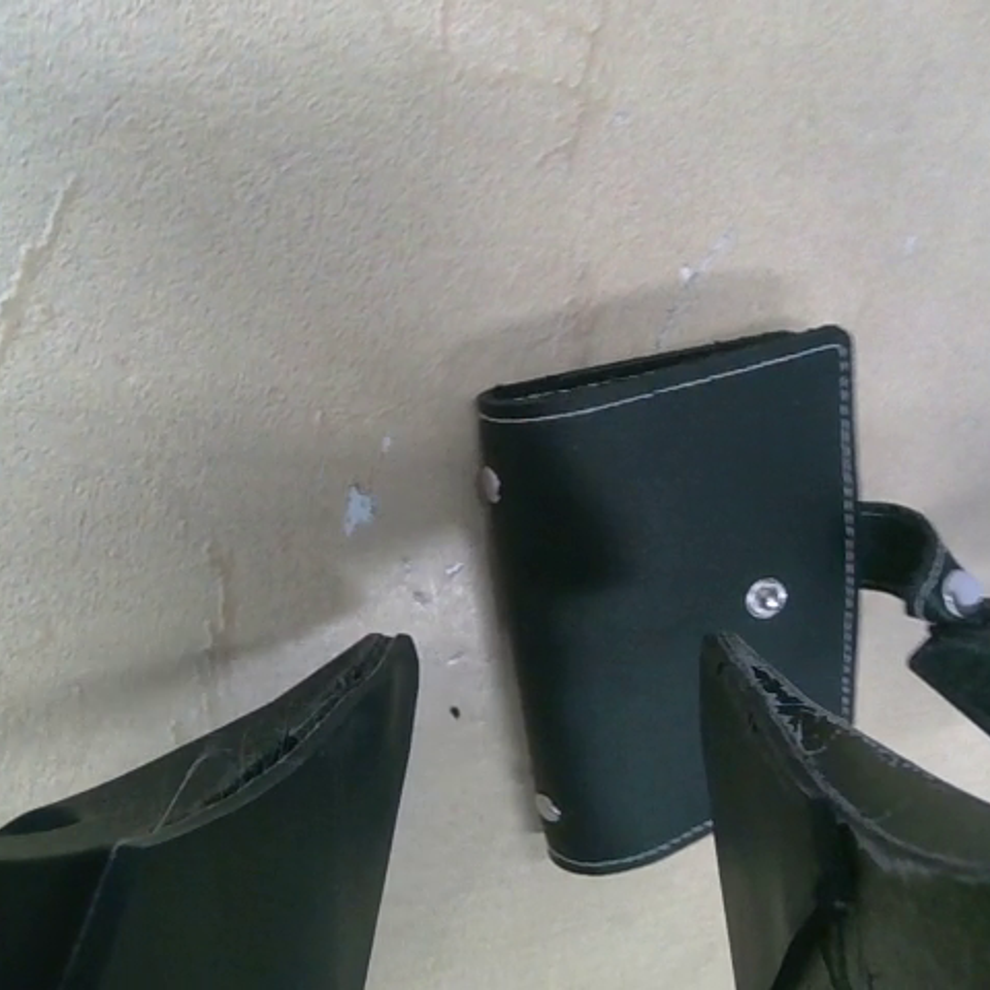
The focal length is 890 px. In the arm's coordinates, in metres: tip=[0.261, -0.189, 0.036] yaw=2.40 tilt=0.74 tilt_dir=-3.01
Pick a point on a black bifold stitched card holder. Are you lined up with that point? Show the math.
Black bifold stitched card holder: pixel (669, 458)
Spot straight below the gripper: (499, 607)
Offset right in the picture ~ 0.030 m
Offset up in the picture ~ 0.028 m
Picture right, in the arm's axes = (cos(yaw), sin(yaw)) = (cos(2.40), sin(2.40)) = (-0.737, 0.675)
Picture up, in the arm's axes = (-sin(yaw), cos(yaw)) = (-0.675, -0.737)
Move = offset right * picture right + offset up * picture up = 0.030 * (-0.737, 0.675) + 0.028 * (-0.675, -0.737) = (-0.041, 0.000) m
Goal = tip + move = (0.261, -0.189) + (-0.041, 0.000) = (0.220, -0.189) m
Length of the move = sqrt((-0.041)**2 + 0.000**2) = 0.041 m
Lined up (within 0.02 m)? 0.041 >= 0.02, so no
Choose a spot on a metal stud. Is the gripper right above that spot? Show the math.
Metal stud: pixel (766, 597)
Spot straight below the gripper: (499, 607)
Offset right in the picture ~ 0.054 m
Offset up in the picture ~ -0.004 m
Picture right, in the arm's axes = (cos(yaw), sin(yaw)) = (cos(2.40), sin(2.40)) = (-0.737, 0.675)
Picture up, in the arm's axes = (-sin(yaw), cos(yaw)) = (-0.675, -0.737)
Move = offset right * picture right + offset up * picture up = 0.054 * (-0.737, 0.675) + (-0.004) * (-0.675, -0.737) = (-0.037, 0.039) m
Goal = tip + move = (0.261, -0.189) + (-0.037, 0.039) = (0.224, -0.150) m
Length of the move = sqrt((-0.037)**2 + 0.039**2) = 0.054 m
Lined up (within 0.02 m)? 0.054 >= 0.02, so no
